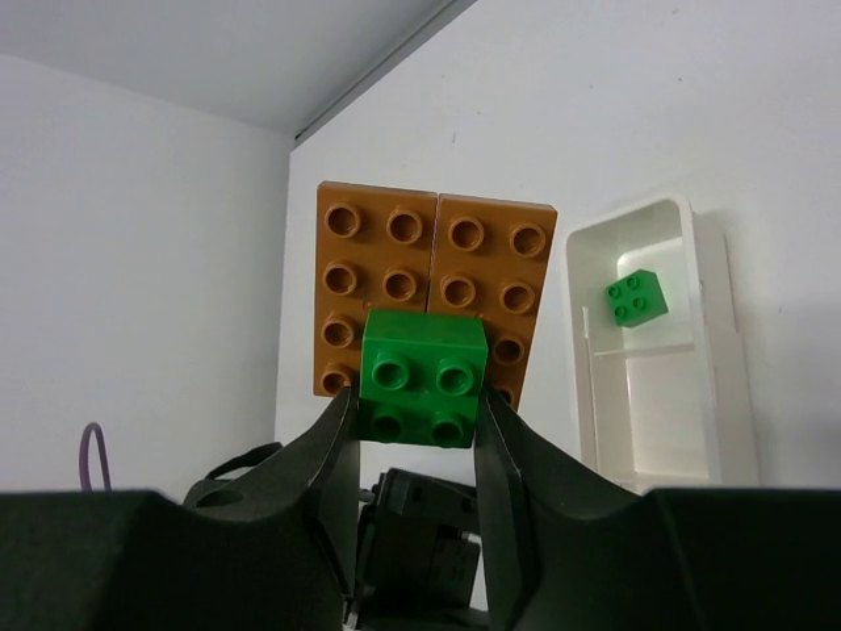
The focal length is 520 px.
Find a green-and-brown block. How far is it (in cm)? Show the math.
Position in the image: (423, 375)
Endpoints: (417, 444), (428, 313)
Span in pixels = sqrt((428 - 417)^2 + (444 - 313)^2) = 131 px
Actual span: about 3.5 cm
Depth = focal length * actual span / span in pixels = 520 * 3.5 / 131 = 13.9 cm
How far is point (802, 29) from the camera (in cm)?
31.1
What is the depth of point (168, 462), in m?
0.99
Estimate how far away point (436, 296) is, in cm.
14.1
